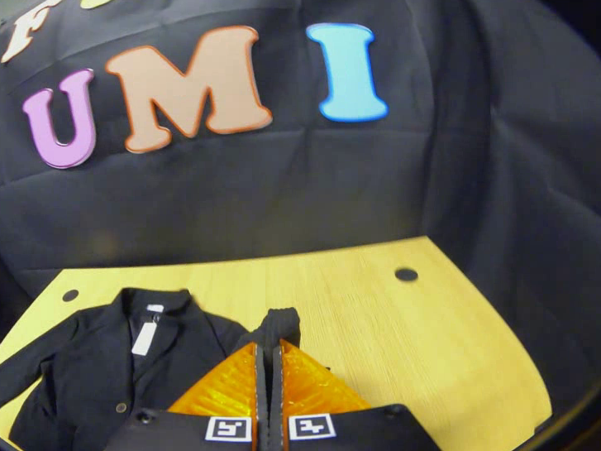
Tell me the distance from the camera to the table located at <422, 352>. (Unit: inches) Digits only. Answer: 14.8
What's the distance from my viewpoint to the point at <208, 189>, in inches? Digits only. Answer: 25.5
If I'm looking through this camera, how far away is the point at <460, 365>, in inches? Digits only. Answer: 13.2
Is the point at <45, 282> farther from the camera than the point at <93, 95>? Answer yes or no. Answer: Yes.
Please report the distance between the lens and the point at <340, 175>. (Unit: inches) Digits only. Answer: 26.2
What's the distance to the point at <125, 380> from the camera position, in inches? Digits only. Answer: 11.9
